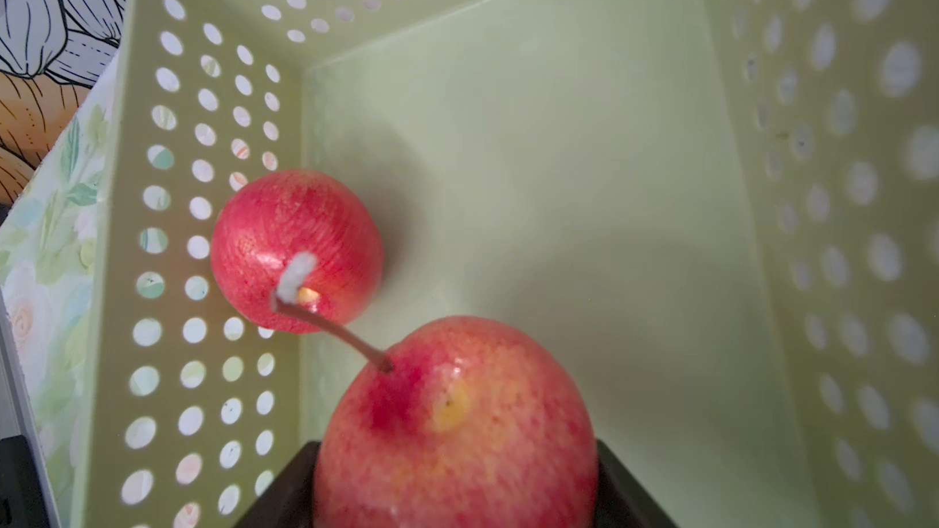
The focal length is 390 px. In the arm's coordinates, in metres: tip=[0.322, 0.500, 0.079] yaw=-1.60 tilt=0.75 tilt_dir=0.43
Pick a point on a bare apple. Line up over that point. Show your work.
Bare apple: at (454, 448)
Spot straight below the gripper: (456, 456)
Offset right in the image: about 0.010 m
Offset up in the image: about 0.009 m
Image right, in the arm's axes = (cos(yaw), sin(yaw)) = (cos(-1.60), sin(-1.60)) = (-0.029, -1.000)
Image up, in the arm's axes = (-sin(yaw), cos(yaw)) = (1.000, -0.029)
Move = offset right * image right + offset up * image up = 0.010 * (-0.029, -1.000) + 0.009 * (1.000, -0.029) = (0.009, -0.010) m
Goal = tip + move = (0.322, 0.500) + (0.009, -0.010) = (0.331, 0.490) m
Distance to move = sqrt(0.009^2 + (-0.010)^2) = 0.013 m
Lined up already (within 0.02 m)? 0.013 < 0.02, so yes
